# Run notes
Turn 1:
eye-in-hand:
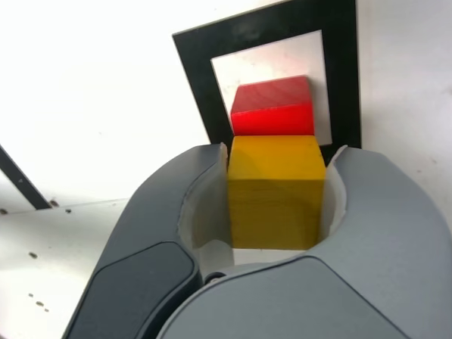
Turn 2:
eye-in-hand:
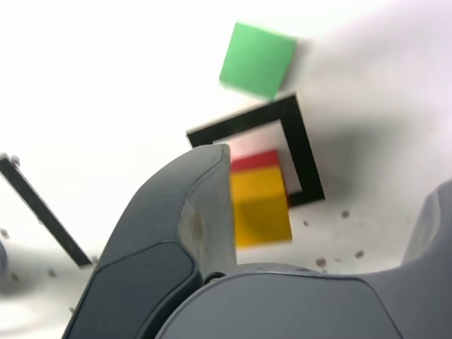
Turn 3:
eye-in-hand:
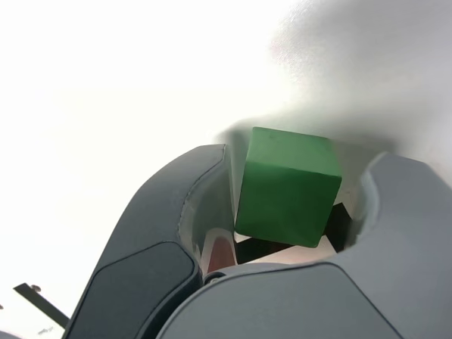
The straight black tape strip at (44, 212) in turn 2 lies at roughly 0.31 m from the camera.
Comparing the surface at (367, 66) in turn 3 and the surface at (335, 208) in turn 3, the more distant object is the surface at (335, 208) in turn 3.
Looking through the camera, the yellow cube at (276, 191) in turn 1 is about 0.12 m away.
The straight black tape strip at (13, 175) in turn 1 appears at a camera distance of 0.25 m.
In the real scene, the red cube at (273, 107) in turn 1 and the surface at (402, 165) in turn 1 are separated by 0.11 m, point to point.
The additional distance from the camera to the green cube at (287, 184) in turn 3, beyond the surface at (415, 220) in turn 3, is 0.05 m.
